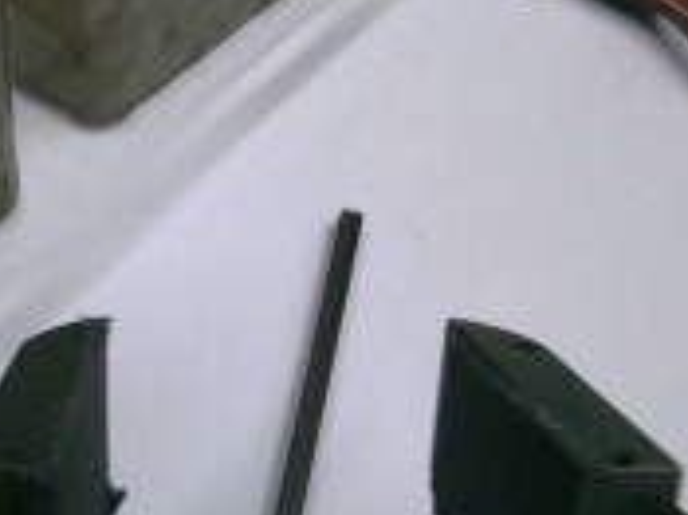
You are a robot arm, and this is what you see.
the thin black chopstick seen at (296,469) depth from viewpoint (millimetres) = 178
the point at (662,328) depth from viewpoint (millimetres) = 231
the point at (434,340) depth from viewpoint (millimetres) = 213
